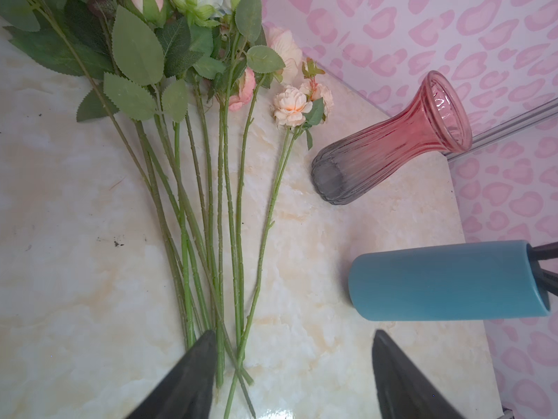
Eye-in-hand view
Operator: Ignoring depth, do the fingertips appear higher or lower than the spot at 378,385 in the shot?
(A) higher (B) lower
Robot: (A) higher
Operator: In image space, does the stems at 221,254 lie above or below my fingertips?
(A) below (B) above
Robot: (B) above
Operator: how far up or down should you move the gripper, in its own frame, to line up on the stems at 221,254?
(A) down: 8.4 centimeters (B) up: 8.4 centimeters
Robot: (A) down: 8.4 centimeters
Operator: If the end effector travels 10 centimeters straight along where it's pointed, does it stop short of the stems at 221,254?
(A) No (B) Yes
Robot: (B) Yes
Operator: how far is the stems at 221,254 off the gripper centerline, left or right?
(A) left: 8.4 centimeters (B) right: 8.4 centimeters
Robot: (A) left: 8.4 centimeters
